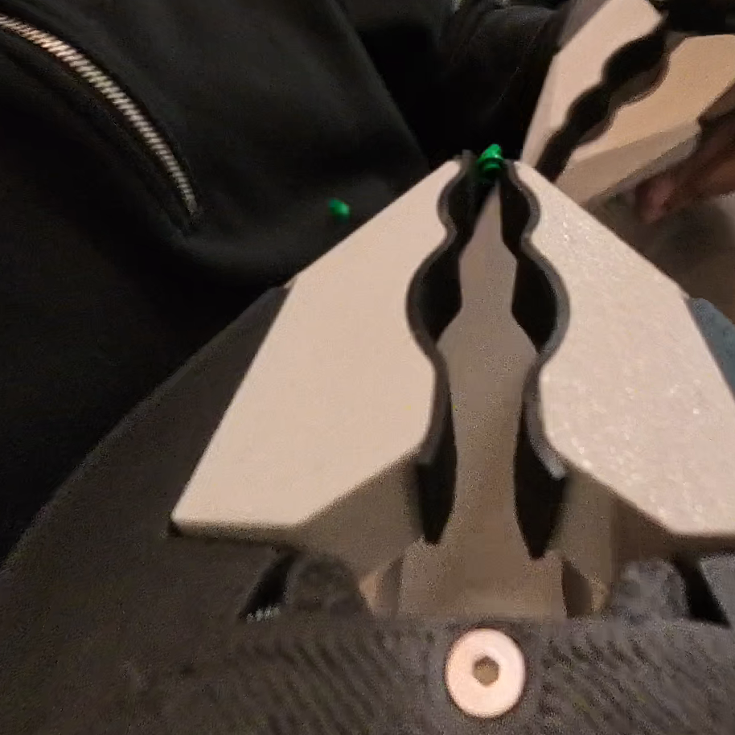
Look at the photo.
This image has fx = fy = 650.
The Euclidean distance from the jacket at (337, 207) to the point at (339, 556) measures 26.6 centimetres.
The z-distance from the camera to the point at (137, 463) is 8.0 centimetres.
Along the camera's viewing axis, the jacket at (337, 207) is 32.0 centimetres out.
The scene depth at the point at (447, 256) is 10.2 centimetres.
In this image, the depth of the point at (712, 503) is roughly 6.5 centimetres.
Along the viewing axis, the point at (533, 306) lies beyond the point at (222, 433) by 2.0 centimetres.
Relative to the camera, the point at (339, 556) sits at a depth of 7.3 centimetres.
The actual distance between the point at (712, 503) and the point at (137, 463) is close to 6.1 centimetres.
